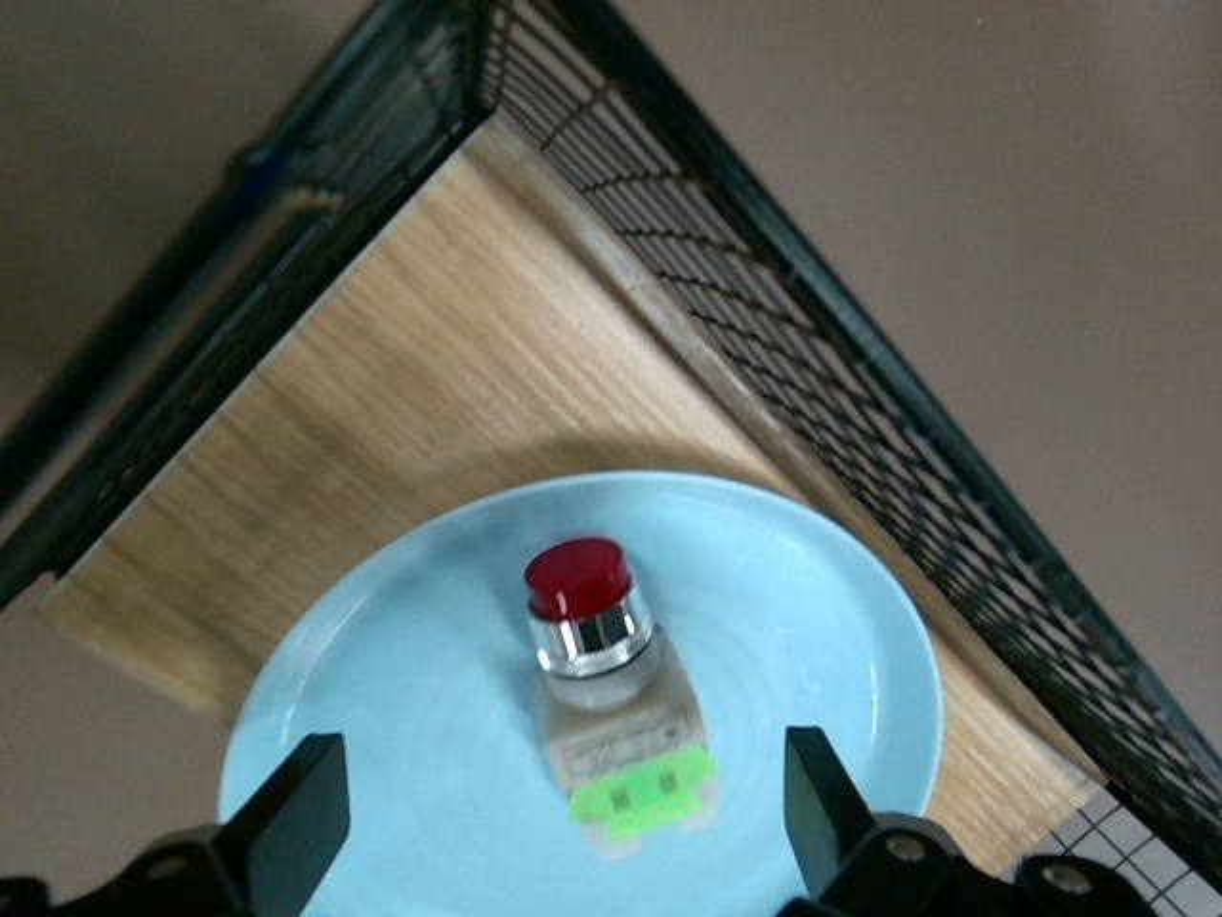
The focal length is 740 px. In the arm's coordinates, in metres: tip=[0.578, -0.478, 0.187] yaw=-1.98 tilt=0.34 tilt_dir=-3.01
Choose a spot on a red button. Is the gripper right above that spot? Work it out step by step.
Red button: pixel (602, 700)
Spot straight below the gripper: (569, 743)
Error right in the image ≈ 0.008 m
Error up in the image ≈ 0.008 m
Image right, in the arm's axes = (cos(yaw), sin(yaw)) = (cos(-1.98), sin(-1.98)) = (-0.398, -0.917)
Image up, in the arm's axes = (-sin(yaw), cos(yaw)) = (0.917, -0.398)
Move = error right · image right + error up · image up = 0.008 · (-0.398, -0.917) + 0.008 · (0.917, -0.398) = (0.004, -0.011) m
Goal = tip + move = (0.578, -0.478) + (0.004, -0.011) = (0.582, -0.489) m
Distance to move = √(0.004² + (-0.011)²) = 0.012 m
Lined up (within 0.02 m)? 0.012 < 0.02, so yes
